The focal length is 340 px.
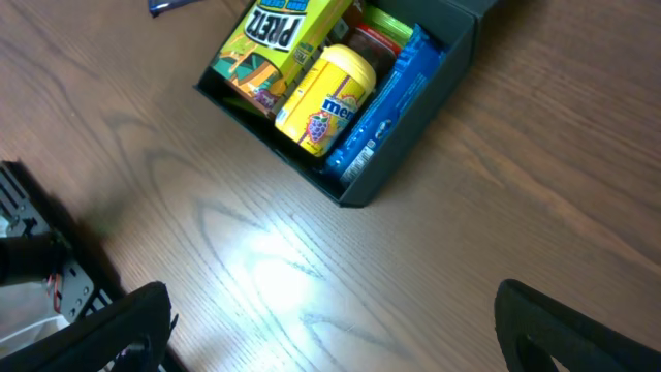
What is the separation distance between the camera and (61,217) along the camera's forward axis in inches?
19.77

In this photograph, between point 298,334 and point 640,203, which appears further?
point 298,334

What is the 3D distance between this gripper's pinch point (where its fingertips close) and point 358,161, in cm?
21.9

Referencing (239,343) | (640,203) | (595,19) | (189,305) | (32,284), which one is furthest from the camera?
(32,284)

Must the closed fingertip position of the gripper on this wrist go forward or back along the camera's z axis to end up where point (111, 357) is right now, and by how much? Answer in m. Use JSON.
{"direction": "back", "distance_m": 0.020}

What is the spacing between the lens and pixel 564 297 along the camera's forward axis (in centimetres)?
28.1

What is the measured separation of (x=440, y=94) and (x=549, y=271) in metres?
0.180

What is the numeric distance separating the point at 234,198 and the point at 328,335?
187mm

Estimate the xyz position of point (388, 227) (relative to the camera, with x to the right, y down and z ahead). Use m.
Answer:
(0.062, 0.044, 0.337)

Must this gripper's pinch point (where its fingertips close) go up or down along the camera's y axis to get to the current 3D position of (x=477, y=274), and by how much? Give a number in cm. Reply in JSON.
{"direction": "down", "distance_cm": 4.8}

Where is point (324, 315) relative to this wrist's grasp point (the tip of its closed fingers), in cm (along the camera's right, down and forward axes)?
(-0.3, 10.3, 25.6)

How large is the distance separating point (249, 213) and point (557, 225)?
12.16 inches

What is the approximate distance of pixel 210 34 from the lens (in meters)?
0.437

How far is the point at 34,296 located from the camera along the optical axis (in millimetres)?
435

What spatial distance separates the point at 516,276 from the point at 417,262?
8.6 centimetres

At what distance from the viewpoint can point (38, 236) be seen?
461mm

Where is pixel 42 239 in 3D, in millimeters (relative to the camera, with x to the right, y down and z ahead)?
(-391, 76, 455)

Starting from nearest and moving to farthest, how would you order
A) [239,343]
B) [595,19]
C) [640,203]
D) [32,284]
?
[640,203], [595,19], [239,343], [32,284]

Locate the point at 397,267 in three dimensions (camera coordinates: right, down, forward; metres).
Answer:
(0.069, 0.082, 0.330)

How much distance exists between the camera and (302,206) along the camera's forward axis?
1.218 ft

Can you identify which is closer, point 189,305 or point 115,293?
point 189,305

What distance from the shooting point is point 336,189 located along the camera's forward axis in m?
0.319

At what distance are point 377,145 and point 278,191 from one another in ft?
0.450

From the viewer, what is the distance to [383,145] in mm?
267

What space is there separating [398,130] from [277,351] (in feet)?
0.886

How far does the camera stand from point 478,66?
1.055 feet

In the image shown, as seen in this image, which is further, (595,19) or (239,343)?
(239,343)
